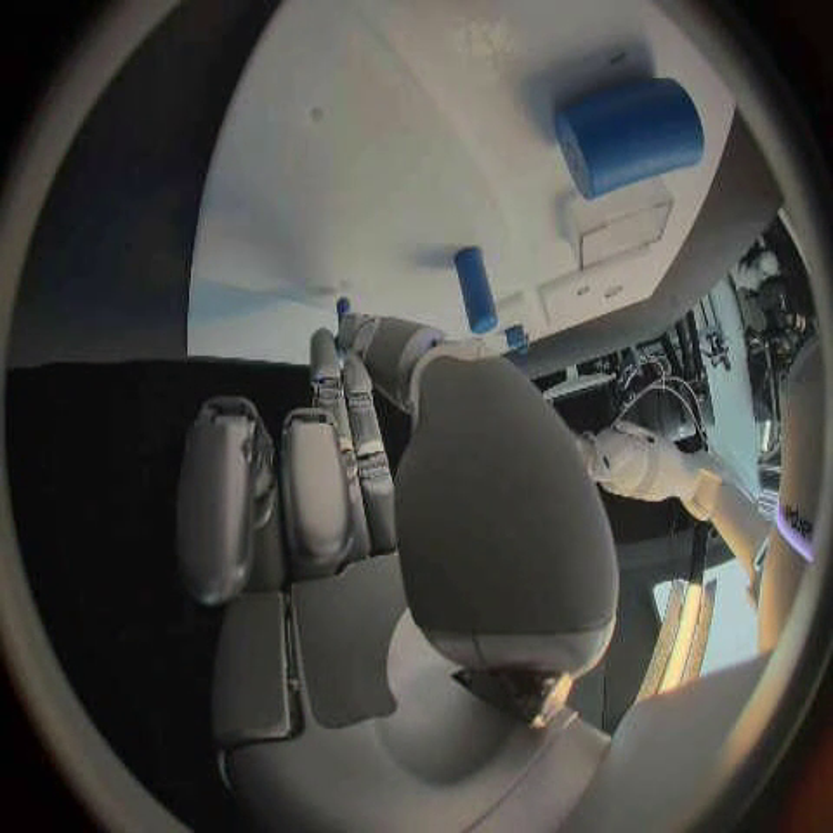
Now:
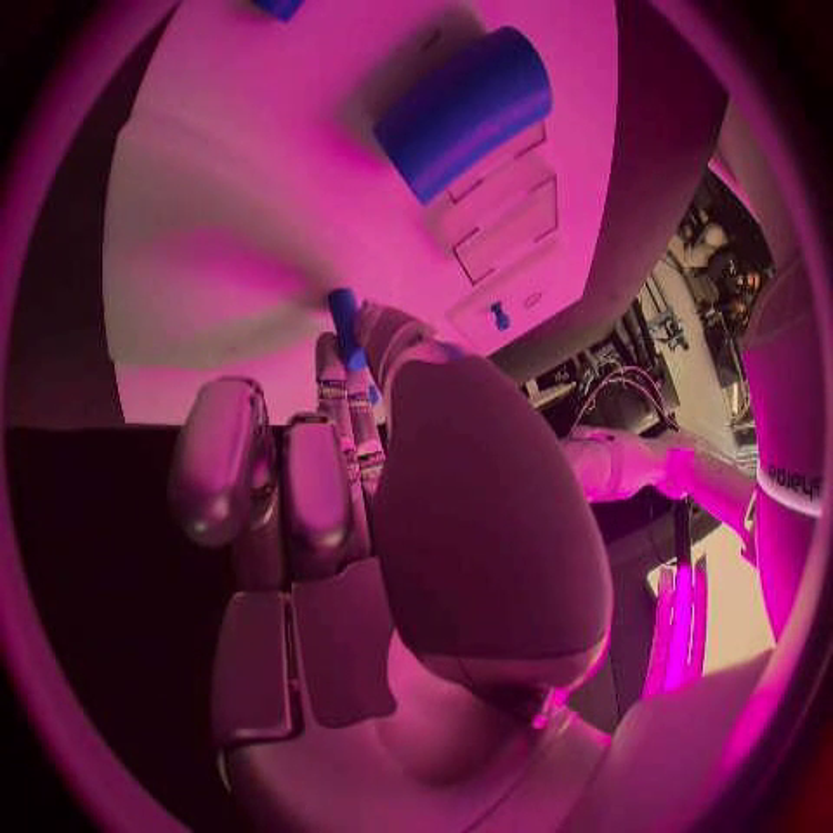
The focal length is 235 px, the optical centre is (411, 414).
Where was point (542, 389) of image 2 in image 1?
[582, 375]
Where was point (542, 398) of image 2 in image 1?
[580, 382]
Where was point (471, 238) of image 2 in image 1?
[599, 232]
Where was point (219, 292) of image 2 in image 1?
[346, 217]
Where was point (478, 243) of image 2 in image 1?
[600, 237]
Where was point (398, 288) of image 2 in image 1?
[511, 256]
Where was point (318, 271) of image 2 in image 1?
[453, 221]
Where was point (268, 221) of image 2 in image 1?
[428, 155]
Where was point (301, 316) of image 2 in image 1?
[418, 262]
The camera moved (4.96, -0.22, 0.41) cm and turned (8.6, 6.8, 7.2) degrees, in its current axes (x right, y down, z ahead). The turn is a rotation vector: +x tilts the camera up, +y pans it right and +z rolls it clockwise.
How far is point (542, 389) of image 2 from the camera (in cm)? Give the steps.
Match in image 1: (582, 375)
Lens distortion: too large to triangulate
Depth ≈ 147.2 cm
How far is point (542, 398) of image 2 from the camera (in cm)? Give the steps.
Match in image 1: (580, 382)
Lens distortion: too large to triangulate
Depth ≈ 146.5 cm
